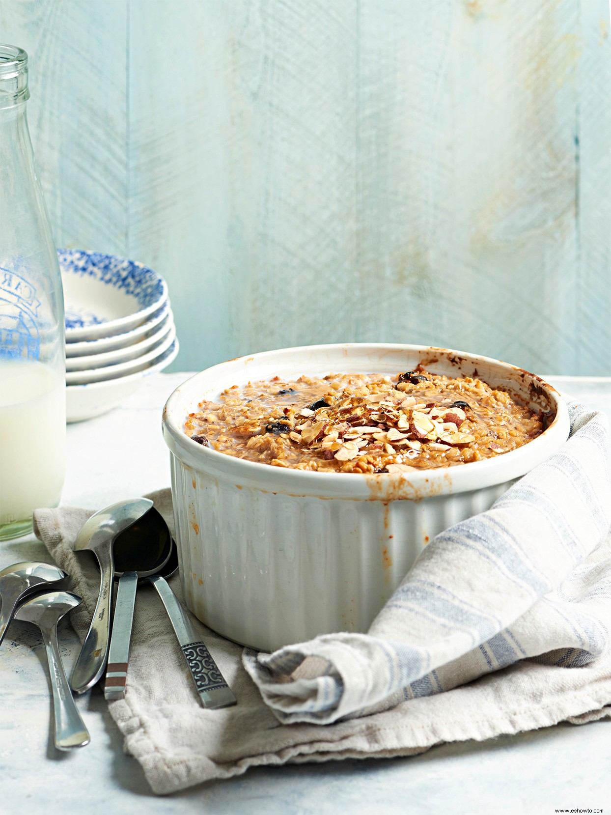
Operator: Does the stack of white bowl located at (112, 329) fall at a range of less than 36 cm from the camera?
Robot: No
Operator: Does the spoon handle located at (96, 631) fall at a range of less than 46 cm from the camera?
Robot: No
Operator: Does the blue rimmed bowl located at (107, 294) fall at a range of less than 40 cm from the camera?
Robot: No
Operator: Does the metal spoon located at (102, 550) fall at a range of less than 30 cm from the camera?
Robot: No
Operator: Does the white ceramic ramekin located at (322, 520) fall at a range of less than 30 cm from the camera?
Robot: No
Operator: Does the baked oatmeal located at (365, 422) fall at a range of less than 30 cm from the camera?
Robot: No
